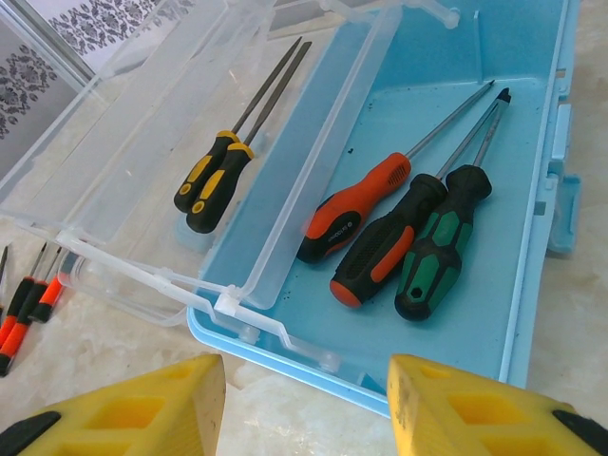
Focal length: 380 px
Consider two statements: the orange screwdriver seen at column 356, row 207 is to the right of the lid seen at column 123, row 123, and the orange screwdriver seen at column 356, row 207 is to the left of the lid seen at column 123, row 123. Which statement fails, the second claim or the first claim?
the second claim
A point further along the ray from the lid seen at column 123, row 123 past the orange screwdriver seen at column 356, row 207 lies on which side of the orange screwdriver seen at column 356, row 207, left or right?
right
